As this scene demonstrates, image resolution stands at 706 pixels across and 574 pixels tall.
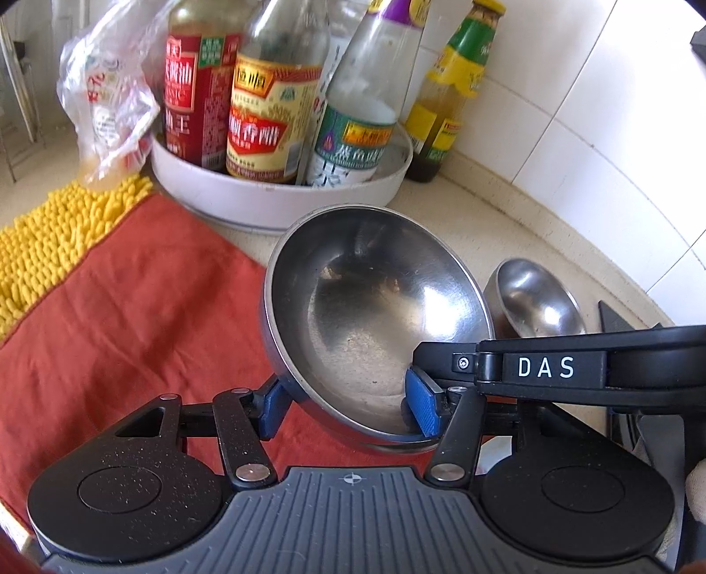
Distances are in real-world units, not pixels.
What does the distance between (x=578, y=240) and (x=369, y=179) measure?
35.8 centimetres

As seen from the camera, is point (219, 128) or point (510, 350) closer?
point (510, 350)

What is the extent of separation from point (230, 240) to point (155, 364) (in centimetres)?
12.6

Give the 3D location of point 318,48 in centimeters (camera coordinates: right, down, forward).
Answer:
(-2.2, -16.5, 17.1)

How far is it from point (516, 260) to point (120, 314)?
0.323 metres

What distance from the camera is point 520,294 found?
28.3 centimetres

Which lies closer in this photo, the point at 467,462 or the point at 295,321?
the point at 467,462

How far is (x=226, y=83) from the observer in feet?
0.625

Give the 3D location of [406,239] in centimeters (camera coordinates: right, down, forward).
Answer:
(2.8, -2.9, 16.3)

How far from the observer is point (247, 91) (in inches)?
7.11

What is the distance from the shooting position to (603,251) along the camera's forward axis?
410 mm

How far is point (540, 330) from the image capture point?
276 mm

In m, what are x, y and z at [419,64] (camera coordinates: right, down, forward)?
(0.093, -0.319, 0.360)

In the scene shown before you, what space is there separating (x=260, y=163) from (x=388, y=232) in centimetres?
13.0

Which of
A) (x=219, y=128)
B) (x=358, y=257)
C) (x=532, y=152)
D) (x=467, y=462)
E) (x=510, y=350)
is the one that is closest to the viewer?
(x=467, y=462)

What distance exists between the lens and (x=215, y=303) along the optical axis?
0.725ft

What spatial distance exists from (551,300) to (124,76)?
0.419 meters

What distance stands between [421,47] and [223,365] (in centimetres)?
44.5

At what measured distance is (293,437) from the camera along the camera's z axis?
18.6 cm

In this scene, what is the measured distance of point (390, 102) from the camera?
8.33 inches

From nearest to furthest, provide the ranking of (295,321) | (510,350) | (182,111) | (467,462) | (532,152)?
(467,462)
(510,350)
(295,321)
(182,111)
(532,152)

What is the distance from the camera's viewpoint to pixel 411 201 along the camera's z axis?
38.0cm

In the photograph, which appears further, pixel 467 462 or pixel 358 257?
pixel 358 257
